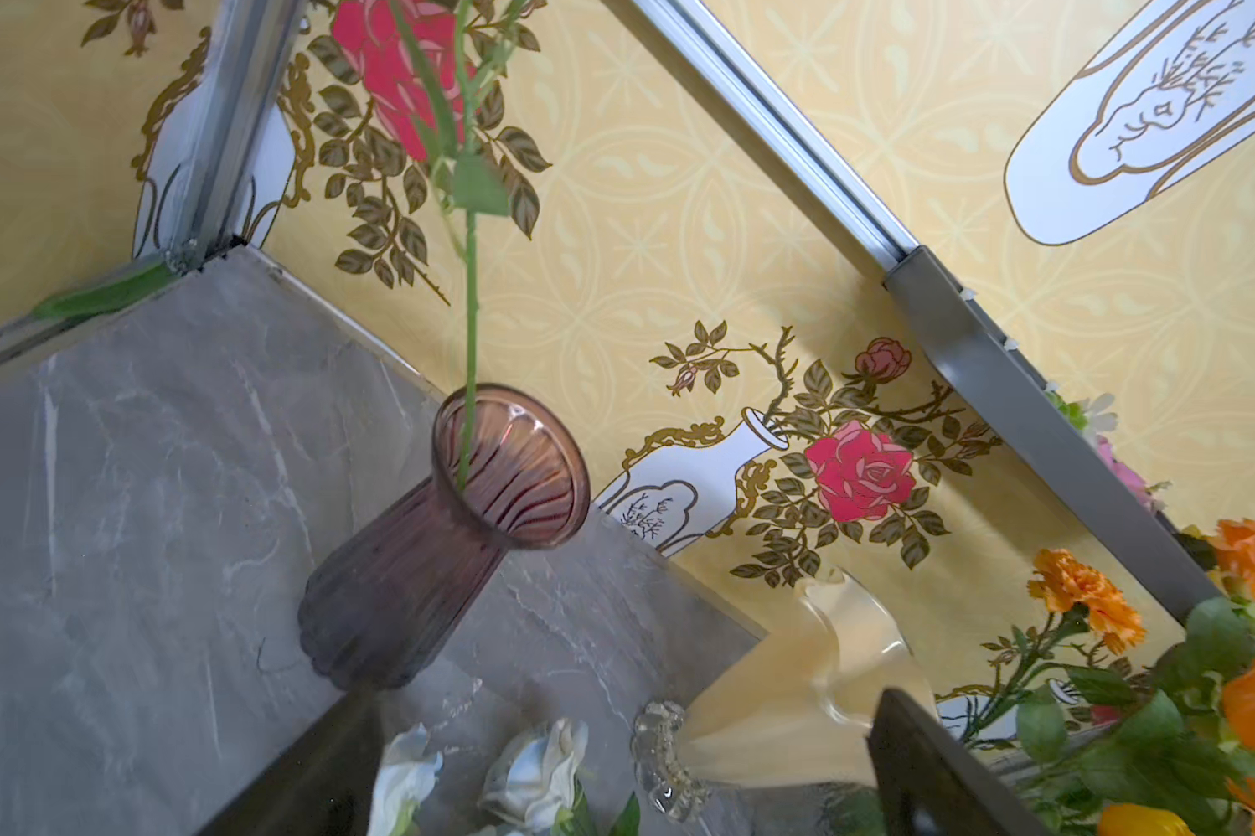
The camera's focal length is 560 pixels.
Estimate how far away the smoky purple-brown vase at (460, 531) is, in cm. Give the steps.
Physical span ≈ 22.5 cm
Edge pixels: (341, 687), (551, 413)
Span in pixels = sqrt((551 - 341)^2 + (687 - 413)^2) = 345 px
Distance from the camera = focal length * physical span / span in pixels = 560 * 22.5 / 345 = 36.5 cm
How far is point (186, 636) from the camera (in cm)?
34.5
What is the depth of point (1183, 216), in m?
0.431
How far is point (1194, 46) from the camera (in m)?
0.374
